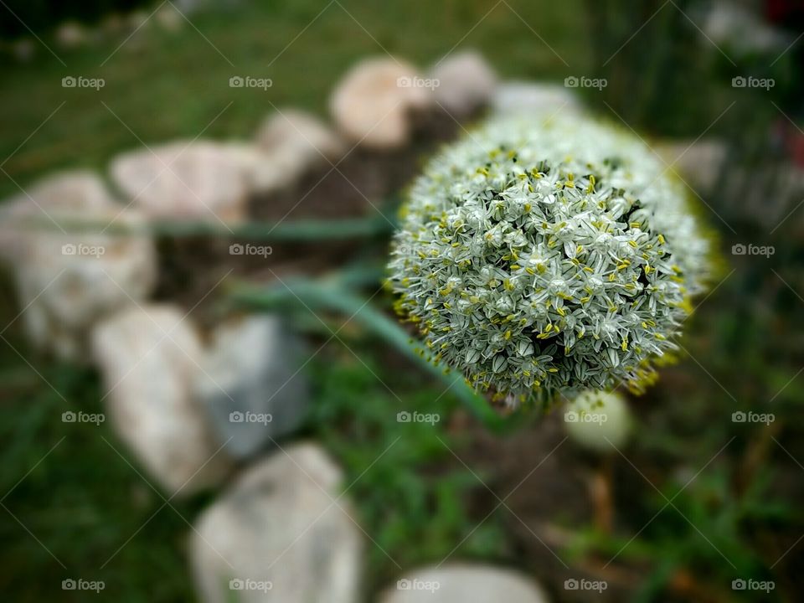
I'd like to know the distance between the green flower stem at (x=245, y=229) and the large rock at (x=159, y=397). I need it in mm. No need to be exact. Use a full sentence.
In the real scene, the green flower stem at (x=245, y=229) and the large rock at (x=159, y=397) are separated by 178 mm, point to point.
Give me the range from the camera to the large rock at (x=159, y=397). I need it in mm. No need to be exact. Use a full sentence.
From where the picture was taken, the large rock at (x=159, y=397) is about 724 mm away.
I'd like to know the distance between the point at (x=64, y=358) and the point at (x=15, y=97). I need it in mm. No need to be exact. Reply in plain English.
Straight-line distance, the point at (x=64, y=358) to the point at (x=15, y=97): 363 mm.
For this image, determine the depth of the point at (x=15, y=97). I need it in mm. No need to be exact. Use a full sentence.
The point at (x=15, y=97) lies at roughly 948 mm from the camera.
